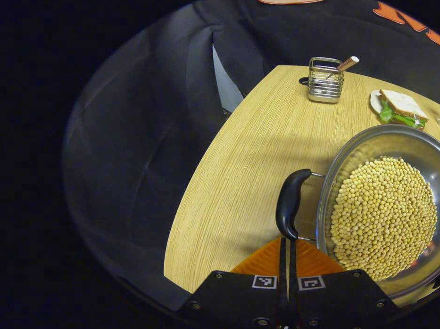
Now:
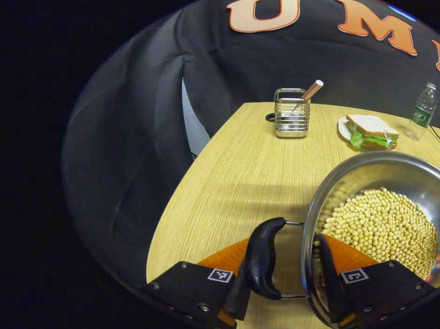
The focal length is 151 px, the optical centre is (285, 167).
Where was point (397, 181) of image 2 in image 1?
[414, 157]
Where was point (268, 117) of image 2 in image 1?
[301, 81]
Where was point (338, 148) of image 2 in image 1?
[367, 119]
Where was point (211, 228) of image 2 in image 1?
[241, 178]
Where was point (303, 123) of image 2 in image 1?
[336, 91]
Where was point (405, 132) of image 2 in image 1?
[436, 117]
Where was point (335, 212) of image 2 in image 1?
[352, 174]
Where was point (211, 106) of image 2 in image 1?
[243, 67]
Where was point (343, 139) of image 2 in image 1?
[373, 110]
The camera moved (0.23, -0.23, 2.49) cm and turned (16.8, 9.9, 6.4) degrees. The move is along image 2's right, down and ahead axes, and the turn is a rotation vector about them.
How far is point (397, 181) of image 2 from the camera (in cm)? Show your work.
Same point in image 1: (414, 157)
Lens distortion: too large to triangulate
Estimated depth ≈ 19.9 cm
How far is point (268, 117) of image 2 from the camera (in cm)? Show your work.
Same point in image 1: (301, 81)
Lens distortion: too large to triangulate
Estimated depth ≈ 41.6 cm
